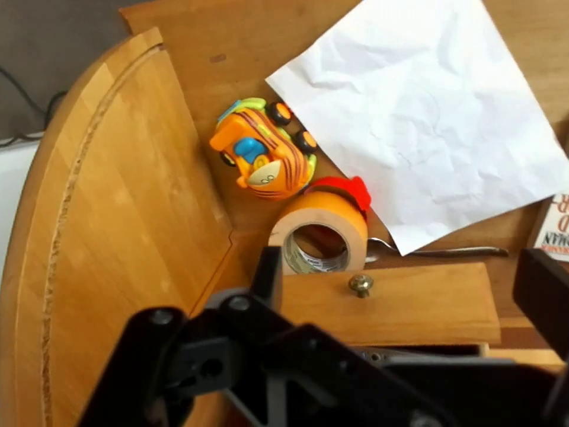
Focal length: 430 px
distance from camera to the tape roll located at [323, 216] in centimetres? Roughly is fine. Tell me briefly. I'd say 50 centimetres.
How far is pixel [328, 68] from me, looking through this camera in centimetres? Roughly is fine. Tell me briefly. Approximately 44 centimetres.
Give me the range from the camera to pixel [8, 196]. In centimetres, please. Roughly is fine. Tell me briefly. I'd say 99 centimetres.
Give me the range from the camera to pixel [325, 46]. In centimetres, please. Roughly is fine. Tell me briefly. It's about 43 centimetres away.
